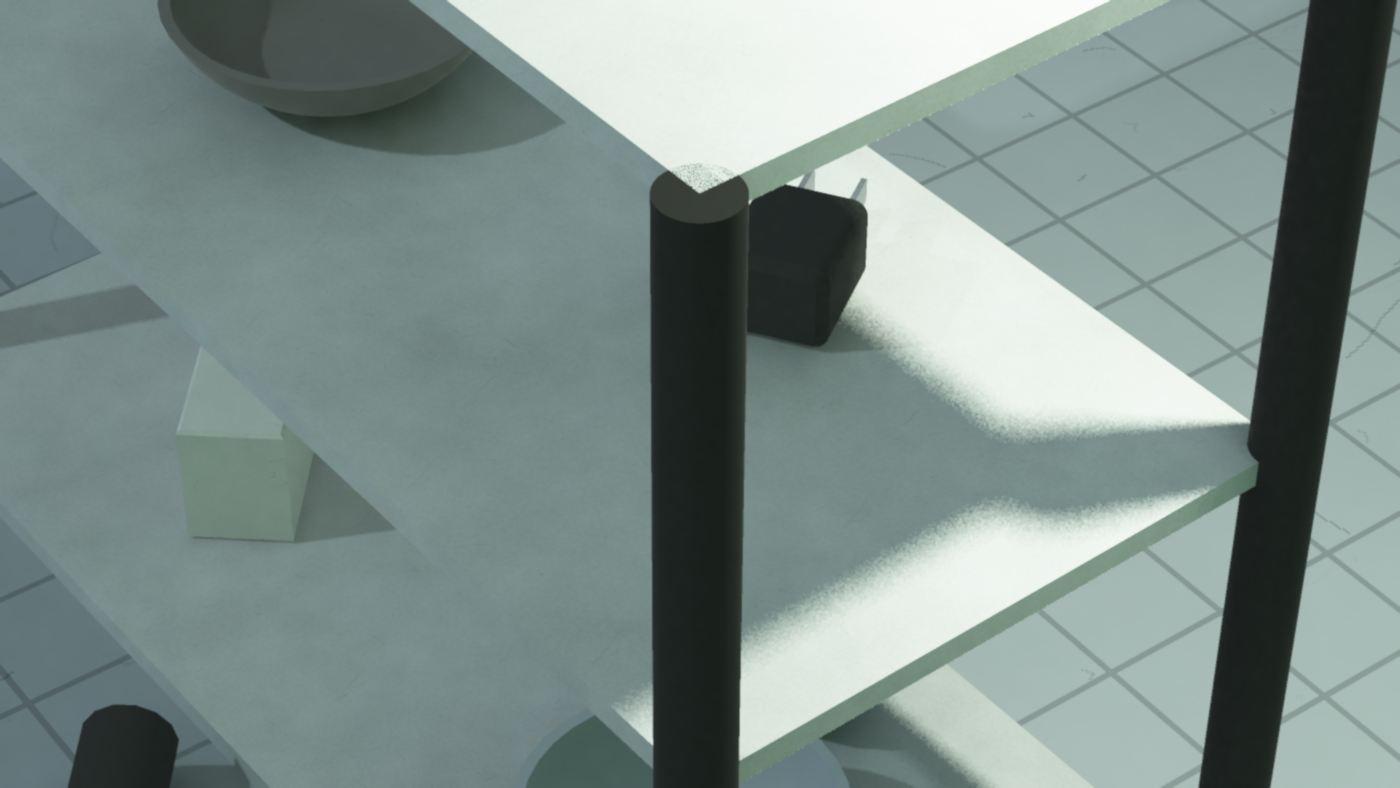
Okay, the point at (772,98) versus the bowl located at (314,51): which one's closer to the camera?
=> The closer one is the point at (772,98).
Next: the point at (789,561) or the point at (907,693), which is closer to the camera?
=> The point at (789,561) is the nearer one.
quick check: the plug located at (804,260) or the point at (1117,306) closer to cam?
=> The plug located at (804,260), it seems.
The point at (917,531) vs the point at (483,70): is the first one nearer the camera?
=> Yes.
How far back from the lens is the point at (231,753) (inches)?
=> That's 34.8 in.
